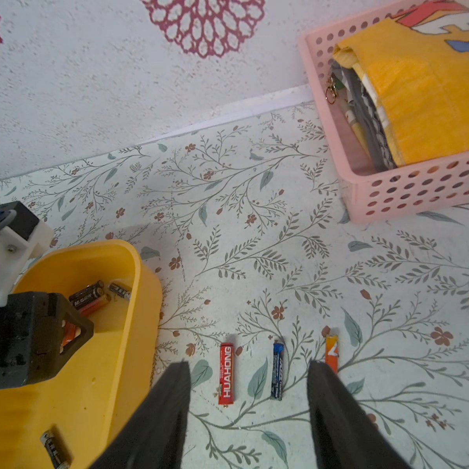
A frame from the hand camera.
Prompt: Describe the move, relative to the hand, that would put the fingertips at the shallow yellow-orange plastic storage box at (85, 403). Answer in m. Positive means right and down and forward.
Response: (-0.171, +0.185, +0.105)

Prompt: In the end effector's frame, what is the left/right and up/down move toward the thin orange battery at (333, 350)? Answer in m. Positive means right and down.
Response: (+0.073, +0.101)

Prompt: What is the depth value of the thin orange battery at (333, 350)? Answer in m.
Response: 0.227

